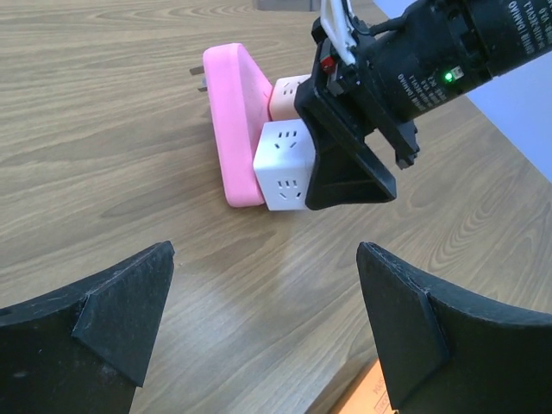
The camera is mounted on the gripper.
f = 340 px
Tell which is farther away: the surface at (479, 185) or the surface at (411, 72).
the surface at (479, 185)

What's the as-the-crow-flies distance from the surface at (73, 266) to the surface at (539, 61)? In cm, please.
76.6 centimetres

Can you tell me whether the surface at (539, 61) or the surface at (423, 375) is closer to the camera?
the surface at (423, 375)

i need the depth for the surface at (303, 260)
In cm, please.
32.3 centimetres

